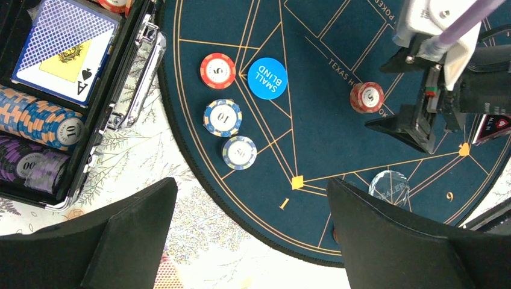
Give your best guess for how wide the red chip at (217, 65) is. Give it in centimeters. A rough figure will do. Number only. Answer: 4
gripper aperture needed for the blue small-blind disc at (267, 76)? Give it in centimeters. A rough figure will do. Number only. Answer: 5
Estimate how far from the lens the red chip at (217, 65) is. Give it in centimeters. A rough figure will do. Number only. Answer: 29
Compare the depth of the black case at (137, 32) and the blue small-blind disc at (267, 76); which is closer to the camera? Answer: black case
